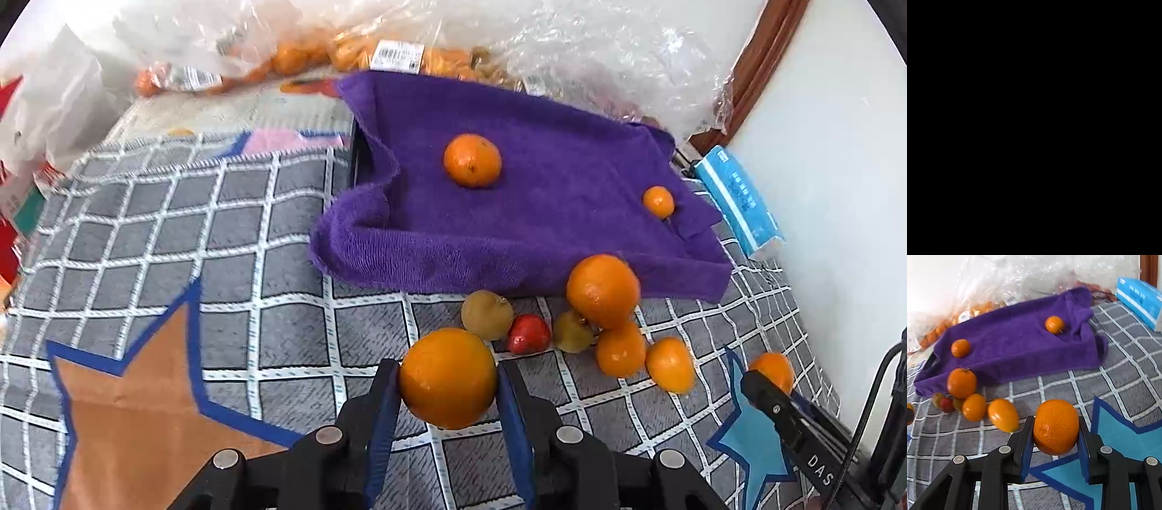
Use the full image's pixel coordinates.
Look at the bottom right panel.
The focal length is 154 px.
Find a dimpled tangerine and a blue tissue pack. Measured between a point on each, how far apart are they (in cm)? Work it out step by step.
Dimpled tangerine: at (1056, 427), depth ≈ 9.5 cm
Blue tissue pack: at (1150, 306), depth ≈ 21.5 cm
Gap across the image ≈ 23.8 cm
Depth gap = 21.5 − 9.5 = 12.0 cm
Total distance = √(gap across the image² + depth gap²) = √(23.8² + 12.0²) = 26.7 cm
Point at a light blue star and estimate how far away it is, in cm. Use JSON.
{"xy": [1135, 443], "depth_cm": 12.9}
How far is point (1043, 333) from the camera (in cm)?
26.5
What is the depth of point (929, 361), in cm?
25.3
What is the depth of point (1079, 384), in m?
0.19
